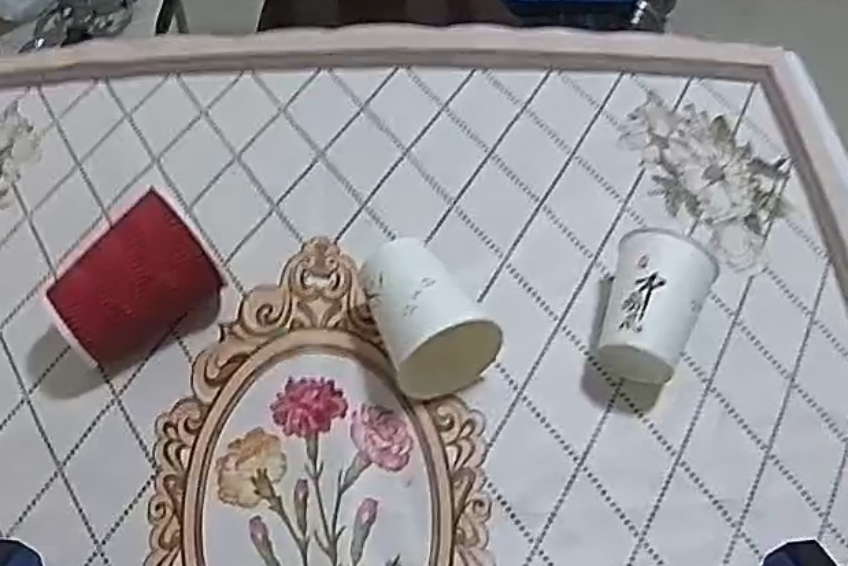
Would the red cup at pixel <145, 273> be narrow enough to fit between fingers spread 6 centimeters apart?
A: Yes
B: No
B

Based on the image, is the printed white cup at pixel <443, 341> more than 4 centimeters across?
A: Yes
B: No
A

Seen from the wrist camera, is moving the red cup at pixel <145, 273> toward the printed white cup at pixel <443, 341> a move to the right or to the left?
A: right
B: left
A

